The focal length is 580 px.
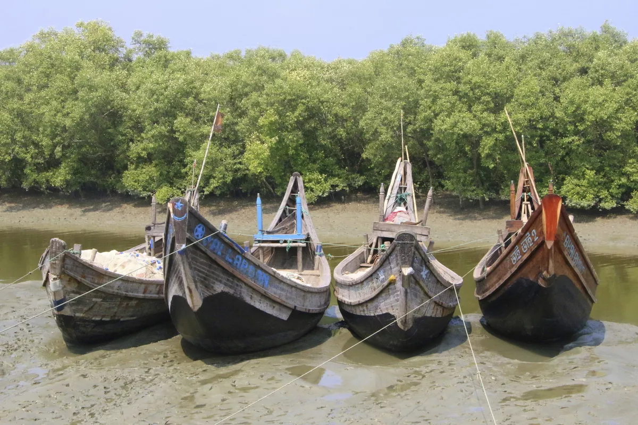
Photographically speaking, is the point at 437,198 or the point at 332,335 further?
the point at 437,198

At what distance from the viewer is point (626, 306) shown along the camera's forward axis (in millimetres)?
12258

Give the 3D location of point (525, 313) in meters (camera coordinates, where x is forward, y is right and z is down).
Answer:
(9.62, 3.40, 1.65)

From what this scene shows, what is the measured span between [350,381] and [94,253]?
558 centimetres

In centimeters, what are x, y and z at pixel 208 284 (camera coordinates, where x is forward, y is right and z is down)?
(891, -169, 110)

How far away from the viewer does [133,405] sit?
26.1ft

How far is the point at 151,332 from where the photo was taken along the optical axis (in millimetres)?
11070

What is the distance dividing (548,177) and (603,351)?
13702 millimetres

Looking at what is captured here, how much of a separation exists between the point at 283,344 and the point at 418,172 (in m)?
18.4

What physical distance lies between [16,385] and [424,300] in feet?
21.0

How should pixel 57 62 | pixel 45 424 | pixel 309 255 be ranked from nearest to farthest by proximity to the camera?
pixel 45 424, pixel 309 255, pixel 57 62

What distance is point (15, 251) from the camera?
69.3 ft

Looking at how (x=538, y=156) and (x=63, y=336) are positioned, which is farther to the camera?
(x=538, y=156)

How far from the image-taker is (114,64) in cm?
3553

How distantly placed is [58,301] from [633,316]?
422 inches

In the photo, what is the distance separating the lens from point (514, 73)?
21891 millimetres

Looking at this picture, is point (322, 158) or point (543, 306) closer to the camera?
point (543, 306)

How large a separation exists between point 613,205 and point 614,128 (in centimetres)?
259

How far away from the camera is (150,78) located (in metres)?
29.4

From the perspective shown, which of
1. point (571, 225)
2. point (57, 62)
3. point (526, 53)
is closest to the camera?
point (571, 225)

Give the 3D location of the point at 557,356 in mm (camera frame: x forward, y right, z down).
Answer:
(9320, 3810, 2297)

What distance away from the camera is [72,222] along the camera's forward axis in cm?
2861

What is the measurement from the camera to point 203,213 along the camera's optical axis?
28.0m
